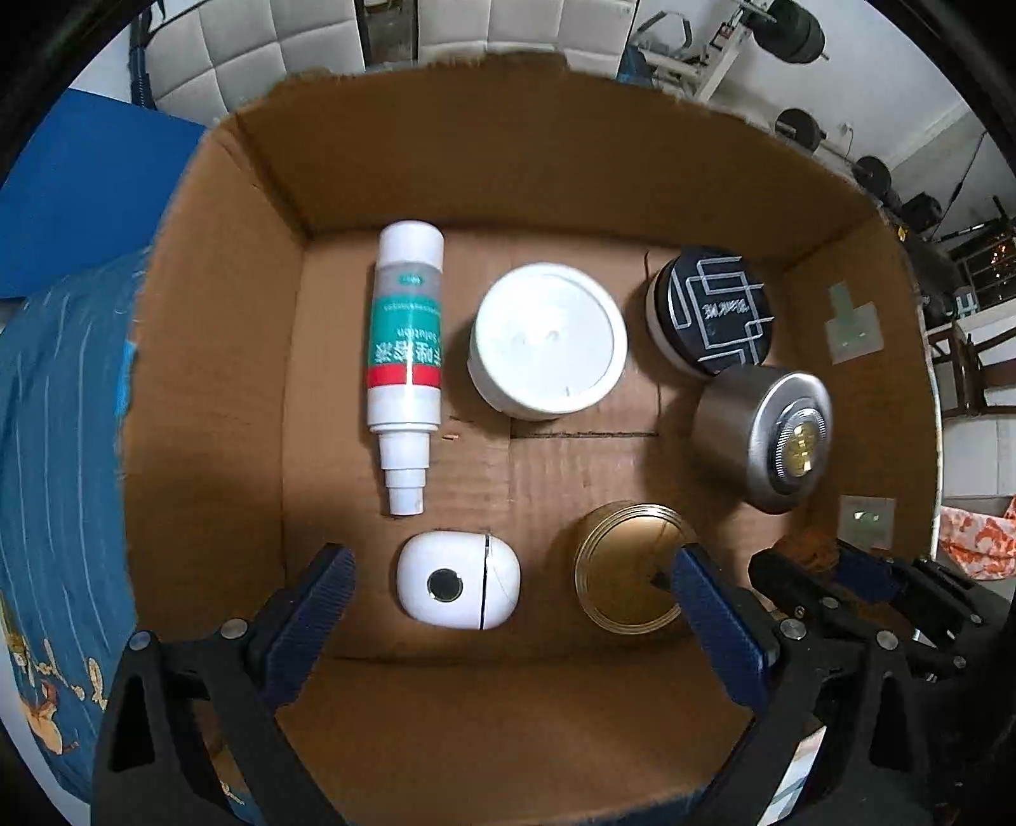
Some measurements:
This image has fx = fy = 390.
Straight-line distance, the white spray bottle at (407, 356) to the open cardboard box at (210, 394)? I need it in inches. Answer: 3.2 inches or so.
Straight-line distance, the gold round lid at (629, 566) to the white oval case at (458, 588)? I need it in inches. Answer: 2.9 inches or so.
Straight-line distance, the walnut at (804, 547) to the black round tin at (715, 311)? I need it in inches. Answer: 4.9 inches or so.
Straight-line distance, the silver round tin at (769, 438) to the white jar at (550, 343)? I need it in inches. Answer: 3.9 inches or so.
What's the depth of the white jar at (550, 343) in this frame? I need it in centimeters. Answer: Maybe 15.4 centimeters.
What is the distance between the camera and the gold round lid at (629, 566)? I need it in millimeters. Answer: Roughly 159 millimeters from the viewpoint.
